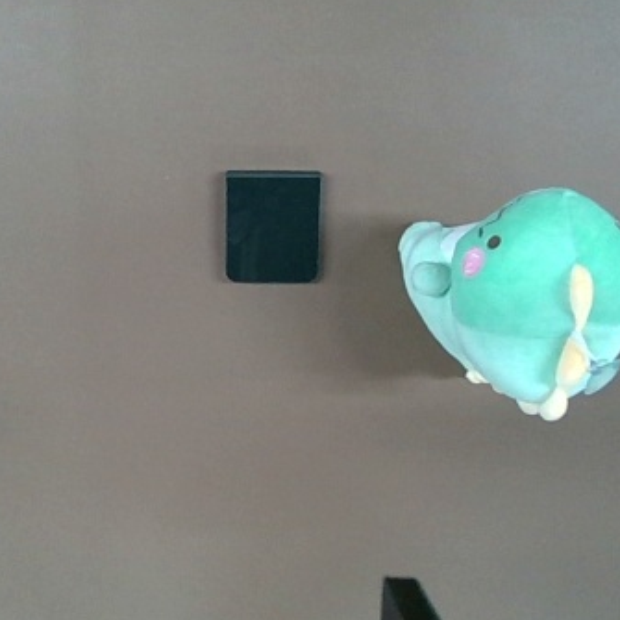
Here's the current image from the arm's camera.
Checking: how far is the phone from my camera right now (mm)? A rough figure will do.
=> ~559 millimetres
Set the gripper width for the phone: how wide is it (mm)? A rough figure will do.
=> ~75 millimetres
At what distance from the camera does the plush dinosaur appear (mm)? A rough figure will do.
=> ~389 millimetres
